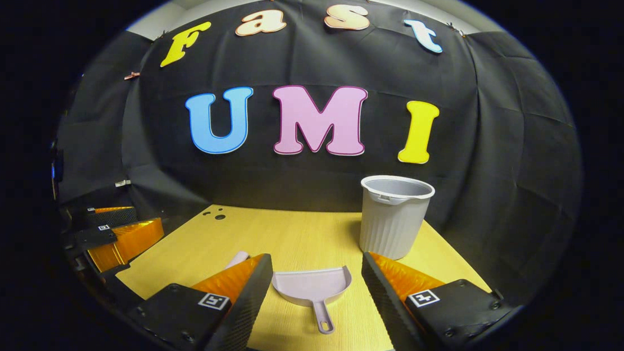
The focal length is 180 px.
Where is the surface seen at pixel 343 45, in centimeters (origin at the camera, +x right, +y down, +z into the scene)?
(12.5, -59.9, 53.9)

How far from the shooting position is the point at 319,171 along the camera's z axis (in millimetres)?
748

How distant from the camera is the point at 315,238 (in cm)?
64.4

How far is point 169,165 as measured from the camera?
74.0 centimetres

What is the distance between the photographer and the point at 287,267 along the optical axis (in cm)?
48.4

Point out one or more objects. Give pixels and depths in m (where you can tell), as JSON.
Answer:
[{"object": "dustpan", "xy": [311, 288]}, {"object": "bin", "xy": [394, 215], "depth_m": 0.426}]

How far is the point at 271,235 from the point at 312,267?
24.0 cm

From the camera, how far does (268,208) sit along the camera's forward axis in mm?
840

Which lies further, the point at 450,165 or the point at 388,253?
the point at 450,165

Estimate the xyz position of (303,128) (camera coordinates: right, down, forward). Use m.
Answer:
(-0.034, -0.206, 0.678)

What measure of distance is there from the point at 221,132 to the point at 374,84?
67.4cm

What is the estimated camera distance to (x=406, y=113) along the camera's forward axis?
640mm

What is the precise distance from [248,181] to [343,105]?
1.794ft

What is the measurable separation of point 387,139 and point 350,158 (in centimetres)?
18.2

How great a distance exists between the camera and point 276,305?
0.324 metres

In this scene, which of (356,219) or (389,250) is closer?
(389,250)

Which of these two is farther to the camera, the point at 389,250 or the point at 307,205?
the point at 307,205

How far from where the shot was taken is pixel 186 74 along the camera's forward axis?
1.877 ft
